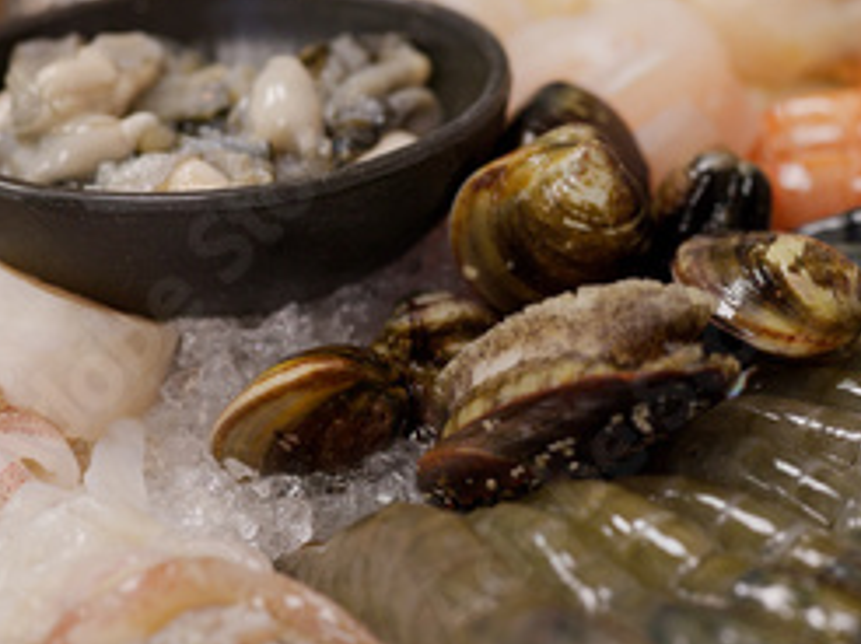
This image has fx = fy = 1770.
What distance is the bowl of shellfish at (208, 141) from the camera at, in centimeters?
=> 33.2 centimeters
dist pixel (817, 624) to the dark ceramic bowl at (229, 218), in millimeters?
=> 126 millimeters
